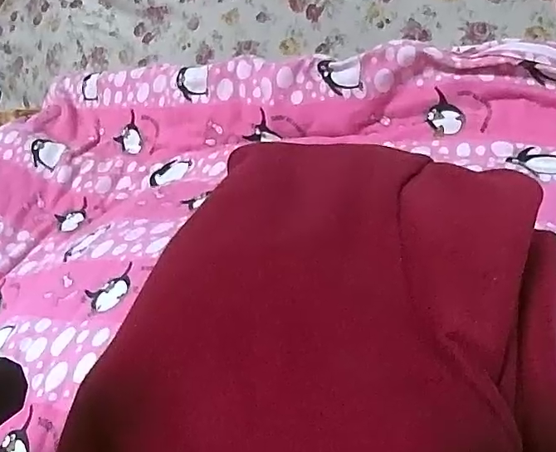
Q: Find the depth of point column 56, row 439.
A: Roughly 0.254 meters
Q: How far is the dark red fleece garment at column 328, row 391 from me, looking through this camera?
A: Roughly 0.155 meters
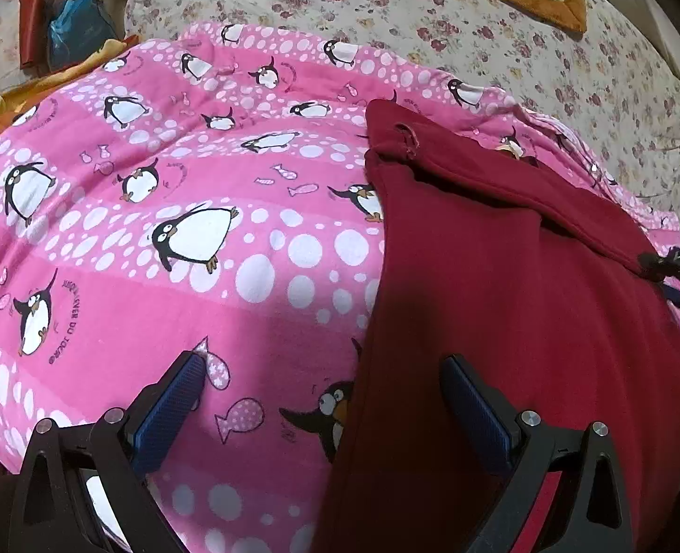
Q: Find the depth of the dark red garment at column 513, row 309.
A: Roughly 0.129 meters
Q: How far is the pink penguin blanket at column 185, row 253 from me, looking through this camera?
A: Roughly 0.130 meters
